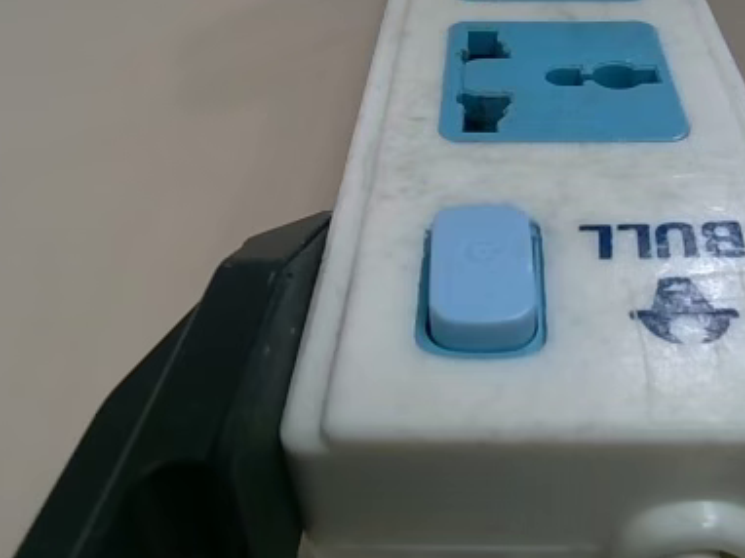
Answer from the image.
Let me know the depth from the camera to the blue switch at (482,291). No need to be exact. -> 3 inches
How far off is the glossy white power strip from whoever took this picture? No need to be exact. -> 3 inches
